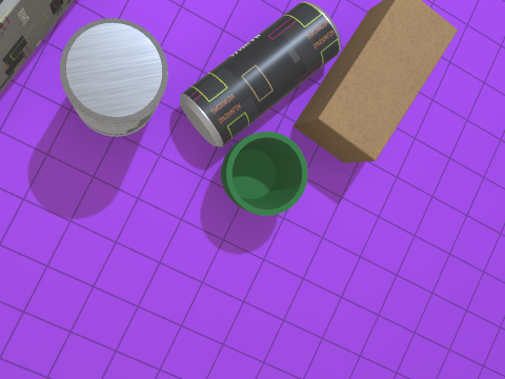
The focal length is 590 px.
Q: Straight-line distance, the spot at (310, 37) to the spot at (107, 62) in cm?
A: 17.3 centimetres.
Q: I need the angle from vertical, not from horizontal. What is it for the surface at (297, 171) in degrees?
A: 3 deg.
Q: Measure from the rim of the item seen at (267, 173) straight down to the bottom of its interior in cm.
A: 5.4 centimetres.
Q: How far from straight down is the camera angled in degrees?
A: 13 deg.
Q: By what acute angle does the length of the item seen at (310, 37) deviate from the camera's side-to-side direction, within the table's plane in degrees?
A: 39 deg.
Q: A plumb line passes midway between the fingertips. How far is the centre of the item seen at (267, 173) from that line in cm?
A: 10.1 centimetres.
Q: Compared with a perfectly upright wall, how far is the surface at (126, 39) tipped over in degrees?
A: 90 deg.
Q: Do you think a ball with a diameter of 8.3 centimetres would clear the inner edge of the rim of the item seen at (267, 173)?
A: No.
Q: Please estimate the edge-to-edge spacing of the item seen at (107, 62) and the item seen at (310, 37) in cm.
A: 1.7 centimetres.
